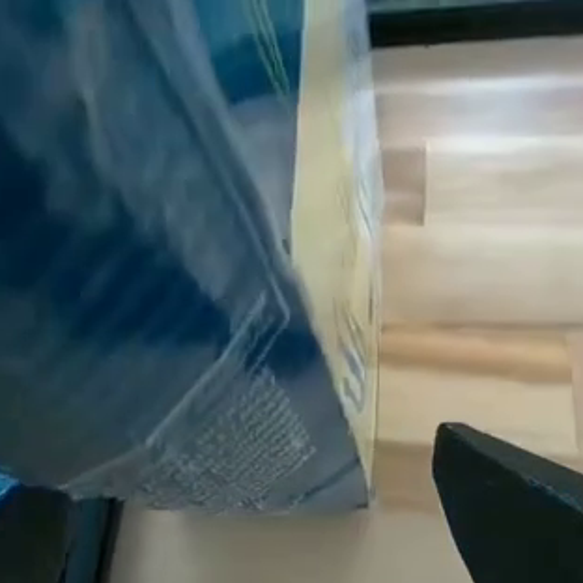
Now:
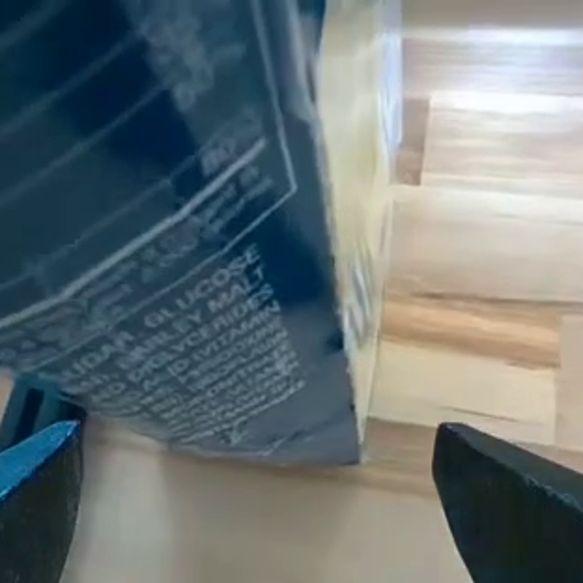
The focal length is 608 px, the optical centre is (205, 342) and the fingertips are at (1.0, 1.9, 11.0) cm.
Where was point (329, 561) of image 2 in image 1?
out of view
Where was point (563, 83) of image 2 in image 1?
[543, 124]
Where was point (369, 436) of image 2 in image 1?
[376, 480]
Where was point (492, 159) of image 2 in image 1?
[486, 197]
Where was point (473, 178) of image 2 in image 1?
[470, 215]
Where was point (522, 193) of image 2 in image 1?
[517, 225]
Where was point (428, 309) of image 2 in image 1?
[437, 338]
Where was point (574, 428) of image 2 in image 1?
out of view
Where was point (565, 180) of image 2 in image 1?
[557, 210]
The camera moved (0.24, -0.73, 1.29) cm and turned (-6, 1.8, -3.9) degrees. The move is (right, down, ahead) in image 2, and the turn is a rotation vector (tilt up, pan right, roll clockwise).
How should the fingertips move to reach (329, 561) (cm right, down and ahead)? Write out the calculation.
In image 1: out of view, so can't triangulate
Depth by eye ≈ 18.5 cm
Right of the camera = (x − centre x) × depth ÷ focal length = (329 − 205) × 18.5 ÷ 608 = 3.8 cm
Down from the camera = (y − centre y) × depth ÷ focal length = (561 − 342) × 18.5 ÷ 608 = 6.7 cm
From the fingertips = (right, down, depth) − fingertips = (3.8, 6.7, 18.5) − (1.0, 1.9, 11.0) = (2.8, 4.8, 7.5) cm
Between the fingers? no
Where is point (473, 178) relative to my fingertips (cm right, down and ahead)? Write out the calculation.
In image 1: (470, 215)
Lens distortion: small, but the shift is too small to rely on once the turn is undone
Depth by eye ≈ 22.0 cm
Right of the camera = (x − centre x) × depth ÷ focal length = (473 − 205) × 22.0 ÷ 608 = 9.7 cm
Down from the camera = (y − centre y) × depth ÷ focal length = (178 − 342) × 22.0 ÷ 608 = -5.9 cm
From the fingertips = (right, down, depth) − fingertips = (9.7, -5.9, 22.0) − (1.0, 1.9, 11.0) = (8.7, -7.8, 11.0) cm
Between the fingers? no
